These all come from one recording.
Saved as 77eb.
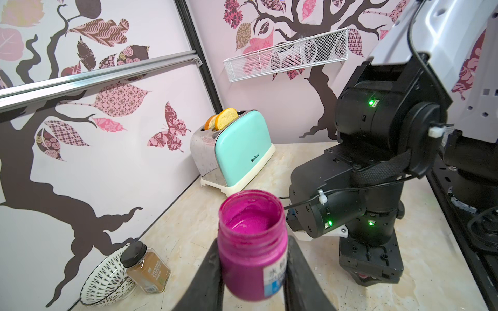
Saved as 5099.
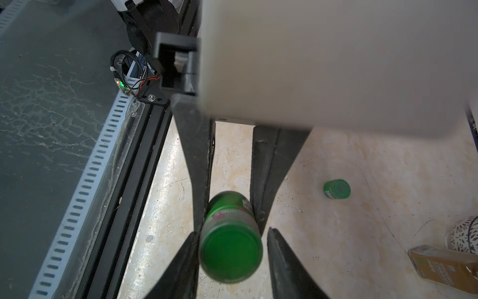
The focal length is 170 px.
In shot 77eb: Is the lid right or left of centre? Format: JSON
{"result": "left"}
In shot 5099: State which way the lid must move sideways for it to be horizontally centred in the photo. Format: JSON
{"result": "left"}
